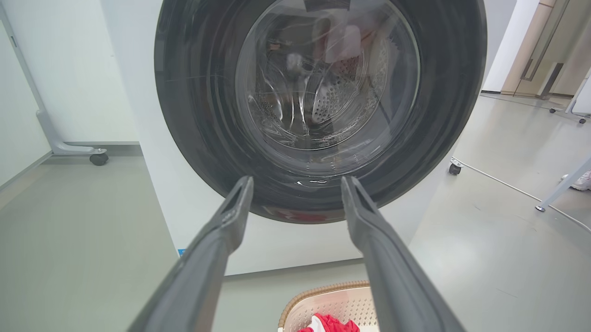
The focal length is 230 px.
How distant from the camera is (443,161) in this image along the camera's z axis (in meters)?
0.48

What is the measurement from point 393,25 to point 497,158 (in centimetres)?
175.9

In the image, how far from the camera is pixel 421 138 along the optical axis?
0.42 metres

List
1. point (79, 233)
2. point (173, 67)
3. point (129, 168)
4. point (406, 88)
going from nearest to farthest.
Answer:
1. point (173, 67)
2. point (406, 88)
3. point (79, 233)
4. point (129, 168)

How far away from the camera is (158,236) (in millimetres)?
681

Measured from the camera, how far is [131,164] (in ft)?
3.29

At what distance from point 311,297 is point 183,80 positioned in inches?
16.86

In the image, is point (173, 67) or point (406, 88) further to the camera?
point (406, 88)

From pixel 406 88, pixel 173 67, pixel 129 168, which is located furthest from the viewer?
pixel 129 168

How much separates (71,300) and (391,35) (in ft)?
2.82

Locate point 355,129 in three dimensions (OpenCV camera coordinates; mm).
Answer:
(120, -96, 454)

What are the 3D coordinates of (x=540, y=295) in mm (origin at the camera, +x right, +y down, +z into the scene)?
(775, 378, 658)

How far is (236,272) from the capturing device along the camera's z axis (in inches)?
22.50

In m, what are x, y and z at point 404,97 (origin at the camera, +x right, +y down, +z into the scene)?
(0.195, -0.143, 0.400)

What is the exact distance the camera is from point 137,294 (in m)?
0.53

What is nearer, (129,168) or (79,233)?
(79,233)

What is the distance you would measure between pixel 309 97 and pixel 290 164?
0.13m

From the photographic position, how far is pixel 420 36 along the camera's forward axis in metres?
0.32

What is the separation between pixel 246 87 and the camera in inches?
13.71

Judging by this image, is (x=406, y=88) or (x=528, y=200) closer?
(x=406, y=88)

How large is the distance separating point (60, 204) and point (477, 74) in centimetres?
122.2

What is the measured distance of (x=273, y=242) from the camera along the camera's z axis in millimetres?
529

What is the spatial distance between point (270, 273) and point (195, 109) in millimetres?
486
